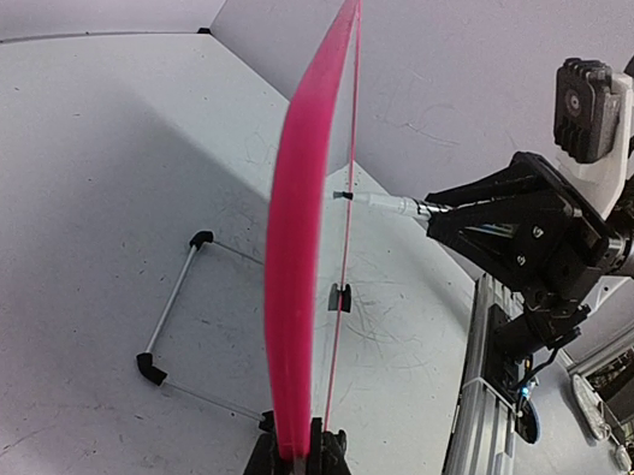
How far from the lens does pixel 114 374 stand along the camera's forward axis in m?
0.250

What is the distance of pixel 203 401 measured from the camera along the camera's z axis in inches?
11.03

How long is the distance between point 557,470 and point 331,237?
0.513m

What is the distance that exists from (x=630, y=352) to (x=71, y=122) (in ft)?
3.529

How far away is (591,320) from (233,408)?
786mm

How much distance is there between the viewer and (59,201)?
1.006 ft

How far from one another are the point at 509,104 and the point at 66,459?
29.24 inches

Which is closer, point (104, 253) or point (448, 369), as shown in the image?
point (104, 253)

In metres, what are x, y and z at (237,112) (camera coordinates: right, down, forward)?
(-0.119, -0.190, 0.594)

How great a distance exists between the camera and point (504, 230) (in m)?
0.225

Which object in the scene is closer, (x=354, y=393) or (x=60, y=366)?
(x=60, y=366)

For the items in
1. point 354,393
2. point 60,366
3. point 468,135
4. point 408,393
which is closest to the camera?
point 60,366

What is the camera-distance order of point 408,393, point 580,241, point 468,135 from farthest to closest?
point 468,135
point 408,393
point 580,241

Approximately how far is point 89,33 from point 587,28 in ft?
2.661

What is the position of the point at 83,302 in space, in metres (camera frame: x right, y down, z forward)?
(-0.173, 0.049, 0.268)

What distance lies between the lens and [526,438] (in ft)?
1.600

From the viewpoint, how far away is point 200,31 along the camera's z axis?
769mm

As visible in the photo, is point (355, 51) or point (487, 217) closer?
point (487, 217)

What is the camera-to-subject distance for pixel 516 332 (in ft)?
1.817

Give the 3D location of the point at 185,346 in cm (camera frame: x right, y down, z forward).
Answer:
(-10.2, 8.6, 30.2)

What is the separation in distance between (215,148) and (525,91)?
512 mm

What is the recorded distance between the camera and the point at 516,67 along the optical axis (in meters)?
0.597

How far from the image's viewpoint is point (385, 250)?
58.8 centimetres
